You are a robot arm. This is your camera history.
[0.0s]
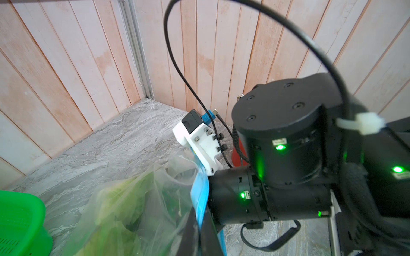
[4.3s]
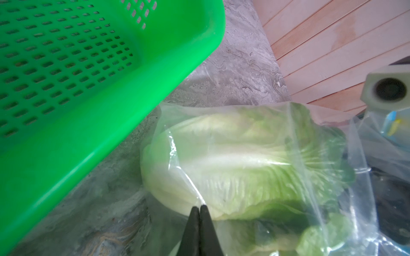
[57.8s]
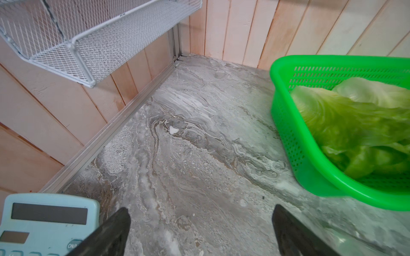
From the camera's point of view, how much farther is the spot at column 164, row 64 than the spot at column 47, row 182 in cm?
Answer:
19.4cm
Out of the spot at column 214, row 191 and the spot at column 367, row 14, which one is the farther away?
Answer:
the spot at column 367, row 14
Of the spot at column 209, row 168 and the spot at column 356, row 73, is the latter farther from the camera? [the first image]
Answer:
yes
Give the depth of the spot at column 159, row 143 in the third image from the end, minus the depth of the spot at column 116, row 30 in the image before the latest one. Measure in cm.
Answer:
31.1cm
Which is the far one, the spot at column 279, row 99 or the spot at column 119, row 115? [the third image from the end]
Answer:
the spot at column 119, row 115
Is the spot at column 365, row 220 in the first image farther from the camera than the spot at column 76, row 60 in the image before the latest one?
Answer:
no
